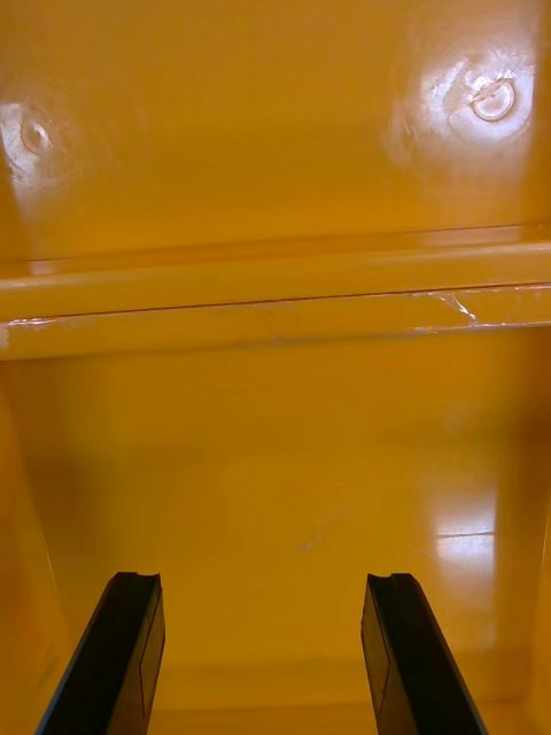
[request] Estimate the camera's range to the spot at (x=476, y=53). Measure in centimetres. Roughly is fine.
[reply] 20 cm
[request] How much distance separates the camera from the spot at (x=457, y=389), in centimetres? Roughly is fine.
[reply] 24 cm
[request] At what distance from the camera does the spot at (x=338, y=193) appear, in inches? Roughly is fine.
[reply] 8 in
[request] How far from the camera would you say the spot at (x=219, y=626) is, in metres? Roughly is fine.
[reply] 0.29 m
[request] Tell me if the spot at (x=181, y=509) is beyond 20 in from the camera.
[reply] no
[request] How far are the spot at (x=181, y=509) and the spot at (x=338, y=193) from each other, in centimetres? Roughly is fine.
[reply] 19 cm
